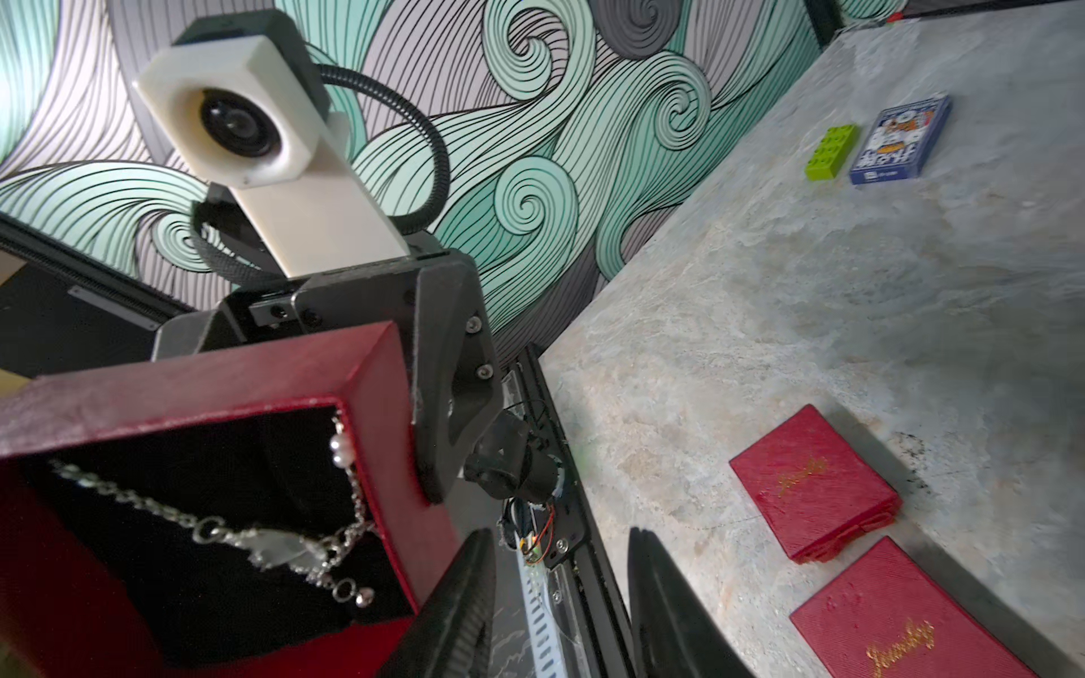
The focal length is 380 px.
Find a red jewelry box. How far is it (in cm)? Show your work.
Position in the image: (823, 498)
Endpoints: (768, 522), (858, 457)
Span in the image = sqrt((858 - 768)^2 + (522 - 457)^2) = 111 px
Actual span: about 8.1 cm
Depth = focal length * actual span / span in the image = 380 * 8.1 / 111 = 27.7 cm
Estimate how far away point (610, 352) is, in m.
0.59
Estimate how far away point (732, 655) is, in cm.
6.3
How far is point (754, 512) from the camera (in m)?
0.34
